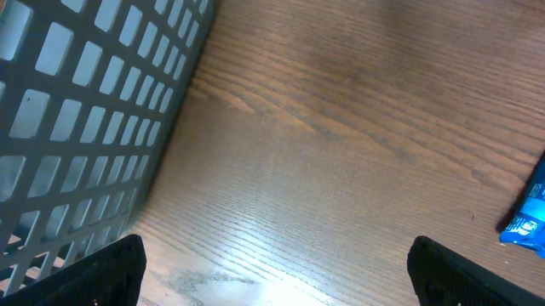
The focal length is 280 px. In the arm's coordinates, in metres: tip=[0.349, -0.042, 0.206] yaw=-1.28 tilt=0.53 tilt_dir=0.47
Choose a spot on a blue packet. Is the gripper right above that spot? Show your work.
Blue packet: pixel (523, 233)
Going straight down, the gripper lands at: (292, 196)
Gap right in the image: about 0.225 m
Gap up in the image: about -0.031 m
Image right, in the arm's axes = (cos(yaw), sin(yaw)) = (cos(-1.28), sin(-1.28)) = (0.287, -0.958)
Image up, in the arm's axes = (-sin(yaw), cos(yaw)) = (0.958, 0.287)
Move = gap right * image right + gap up * image up = 0.225 * (0.287, -0.958) + (-0.031) * (0.958, 0.287) = (0.035, -0.224) m
New position = tip + move = (0.349, -0.042) + (0.035, -0.224) = (0.384, -0.266) m
Length of the move = sqrt(0.035^2 + (-0.224)^2) = 0.227 m
Lined up (within 0.02 m)? 0.227 >= 0.02, so no
